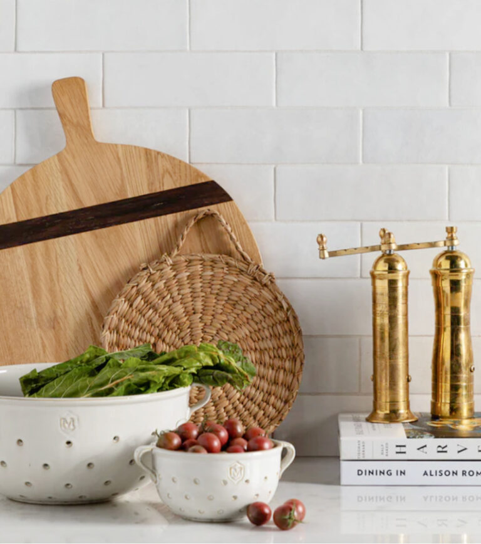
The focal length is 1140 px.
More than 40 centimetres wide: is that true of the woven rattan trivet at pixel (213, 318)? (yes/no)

no

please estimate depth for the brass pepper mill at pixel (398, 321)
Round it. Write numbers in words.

one hundred twenty-eight centimetres

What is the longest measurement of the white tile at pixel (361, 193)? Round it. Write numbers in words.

twenty centimetres

